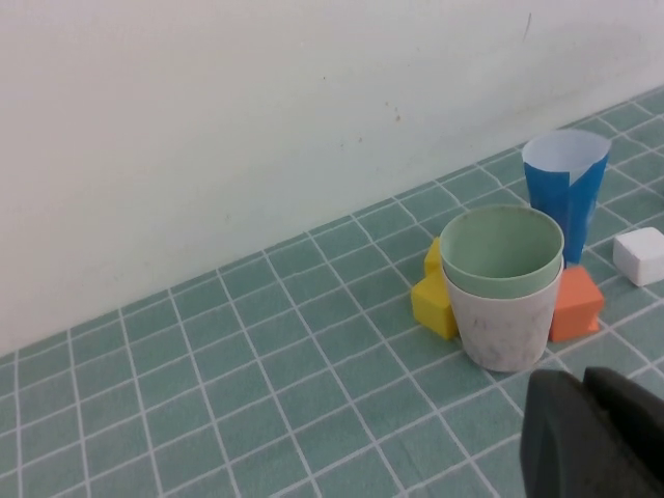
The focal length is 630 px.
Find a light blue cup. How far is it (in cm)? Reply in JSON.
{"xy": [565, 161], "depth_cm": 45.8}
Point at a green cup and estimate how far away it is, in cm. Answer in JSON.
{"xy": [501, 251], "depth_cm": 46.5}
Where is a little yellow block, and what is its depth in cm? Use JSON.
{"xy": [432, 308], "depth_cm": 49.7}
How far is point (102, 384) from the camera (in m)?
0.546
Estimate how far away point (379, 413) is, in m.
0.463
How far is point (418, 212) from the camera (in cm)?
65.8
